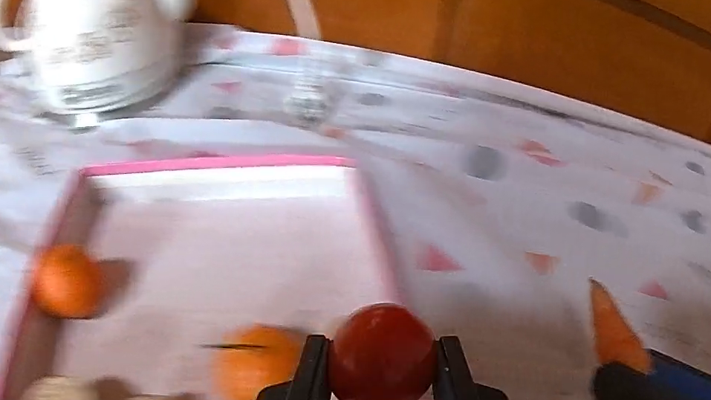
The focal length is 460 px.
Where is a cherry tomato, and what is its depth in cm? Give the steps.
Location: (381, 358)
Edge pixels: (343, 323), (418, 399)
Size in the image = sqrt((418 - 343)^2 + (399 - 323)^2) = 107 px
Physical size: about 2.7 cm
Distance from the camera = focal length * physical size / size in the image = 460 * 2.7 / 107 = 11.6 cm
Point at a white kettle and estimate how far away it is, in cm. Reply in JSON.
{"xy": [100, 33], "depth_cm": 29.5}
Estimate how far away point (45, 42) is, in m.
0.285
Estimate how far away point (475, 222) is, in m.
0.316
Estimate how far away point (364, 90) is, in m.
0.439
